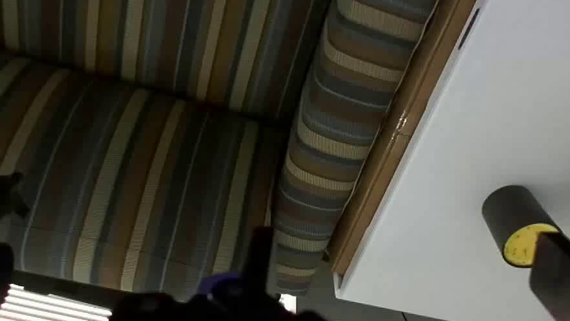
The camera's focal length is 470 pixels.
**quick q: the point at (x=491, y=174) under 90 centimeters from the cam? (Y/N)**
Y

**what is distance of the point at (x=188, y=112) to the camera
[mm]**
938 millimeters

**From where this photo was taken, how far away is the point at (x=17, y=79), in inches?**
35.2 inches

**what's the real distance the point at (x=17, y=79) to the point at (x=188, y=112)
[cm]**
29.7 centimeters

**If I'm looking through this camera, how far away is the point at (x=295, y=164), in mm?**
832 millimeters

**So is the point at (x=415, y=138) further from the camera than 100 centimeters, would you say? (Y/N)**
N

